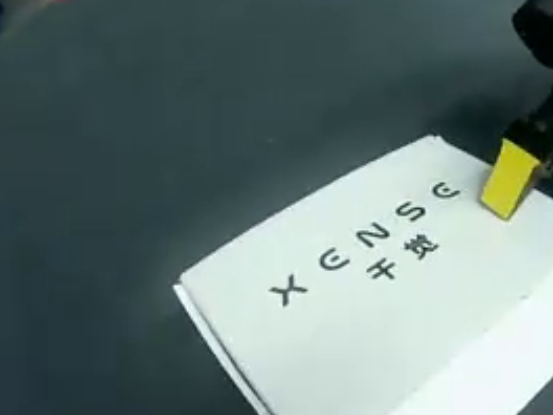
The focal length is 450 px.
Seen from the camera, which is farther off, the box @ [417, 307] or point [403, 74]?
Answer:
point [403, 74]
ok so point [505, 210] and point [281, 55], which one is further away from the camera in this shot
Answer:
point [281, 55]
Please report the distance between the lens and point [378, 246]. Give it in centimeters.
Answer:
21.7
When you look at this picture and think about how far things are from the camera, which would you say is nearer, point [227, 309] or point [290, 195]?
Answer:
point [227, 309]
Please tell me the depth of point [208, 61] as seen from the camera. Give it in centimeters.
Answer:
39.4
